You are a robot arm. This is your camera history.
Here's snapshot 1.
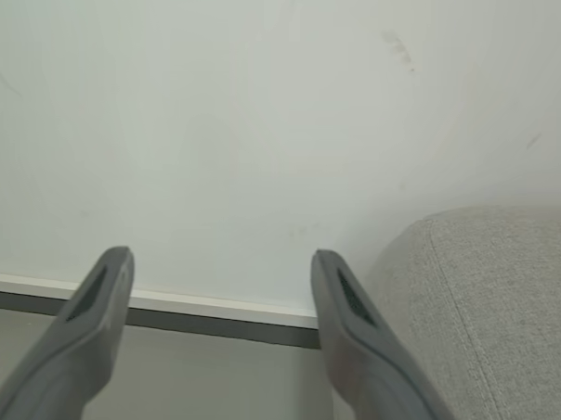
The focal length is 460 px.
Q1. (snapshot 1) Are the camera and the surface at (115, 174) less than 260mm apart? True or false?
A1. false

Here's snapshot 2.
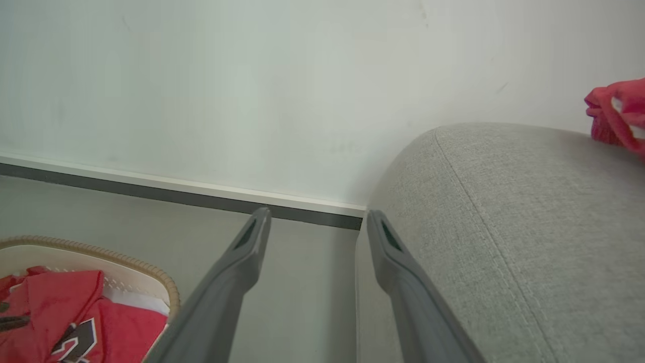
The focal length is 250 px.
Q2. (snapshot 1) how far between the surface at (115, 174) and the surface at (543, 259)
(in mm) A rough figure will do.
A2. 452mm

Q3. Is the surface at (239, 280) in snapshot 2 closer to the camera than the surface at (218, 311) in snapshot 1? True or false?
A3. true

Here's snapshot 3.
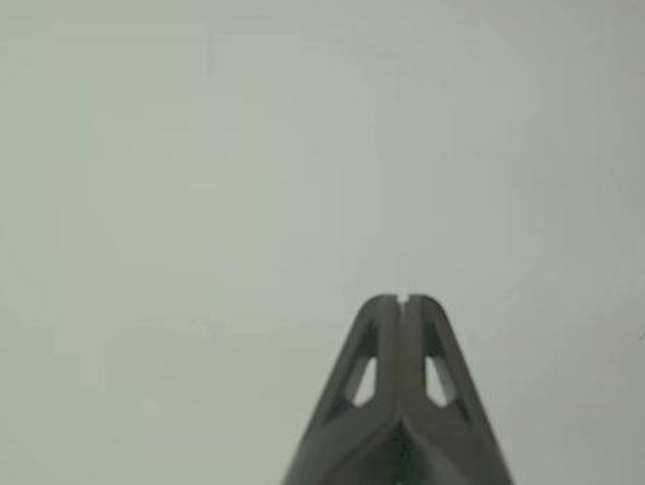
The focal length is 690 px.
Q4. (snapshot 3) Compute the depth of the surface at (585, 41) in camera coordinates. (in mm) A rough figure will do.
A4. 524mm

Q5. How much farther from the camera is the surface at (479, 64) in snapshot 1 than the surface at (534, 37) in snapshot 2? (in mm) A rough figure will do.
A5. 153mm

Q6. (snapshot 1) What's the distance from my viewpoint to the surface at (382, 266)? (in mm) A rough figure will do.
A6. 417mm

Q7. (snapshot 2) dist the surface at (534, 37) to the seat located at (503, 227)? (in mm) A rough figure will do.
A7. 349mm

